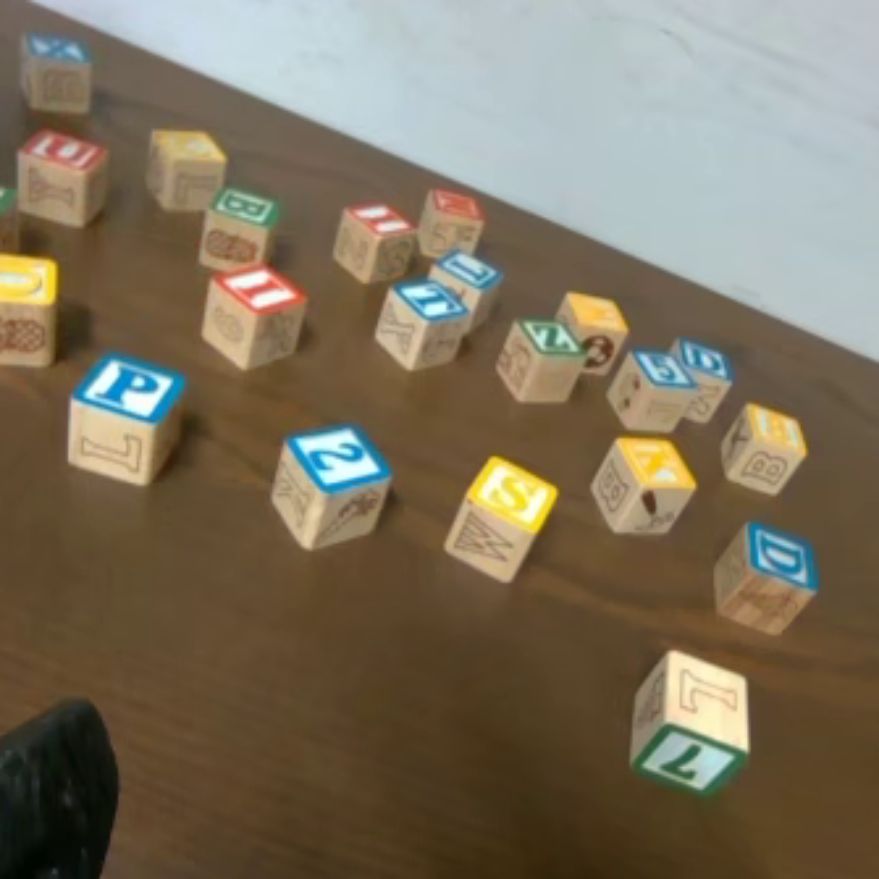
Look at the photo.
If a scanner swept across the photo starting from its right edge, which would it reach first, the yellow-faced cube near x=510, y=499 or the pale-sided cube near x=334, y=473?
the yellow-faced cube
If this image were shown on a transparent display and viewed from its back, is the pale-sided cube near x=334, y=473 to the right or left of the yellow-faced cube near x=510, y=499?
right
